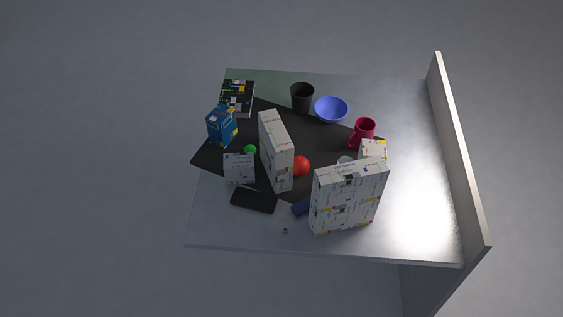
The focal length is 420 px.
| the spot at (518,277) observed depth | 194 centimeters |
| closest between the cup near (301,103) and the box near (276,150) | the box |
| depth to the spot at (291,66) | 288 centimeters |
| closer one (the spot at (302,68), the book near (238,96)) | the book near (238,96) |
| the spot at (274,250) depth | 122 centimeters |
| depth to the spot at (487,273) | 195 centimeters |
| camera range to the spot at (259,207) | 130 centimeters |
| the spot at (224,114) depth | 139 centimeters |
